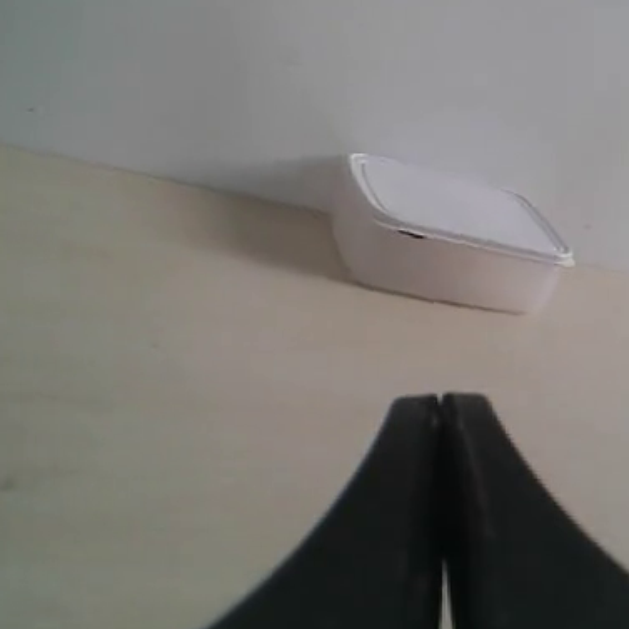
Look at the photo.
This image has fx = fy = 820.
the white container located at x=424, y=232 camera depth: 24 inches
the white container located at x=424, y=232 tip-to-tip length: 7 inches
